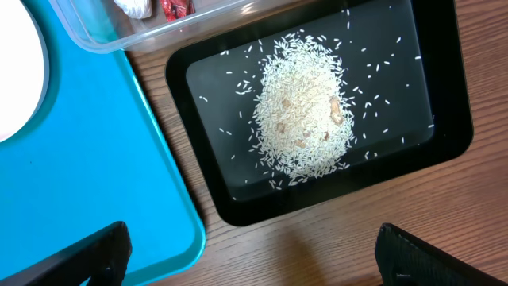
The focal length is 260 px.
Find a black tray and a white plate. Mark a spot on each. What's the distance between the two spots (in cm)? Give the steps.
Black tray: at (421, 84), depth ≈ 28.1 cm
White plate: at (24, 52), depth ≈ 25.8 cm
Offset across the image ≈ 41.8 cm
Depth offset = 28.1 − 25.8 = 2.3 cm
Distance = √(offset across the image² + depth offset²) = √(41.8² + 2.3²) = 41.9 cm
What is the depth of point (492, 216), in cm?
31.7
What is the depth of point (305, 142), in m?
0.288
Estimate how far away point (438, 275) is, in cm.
6.4
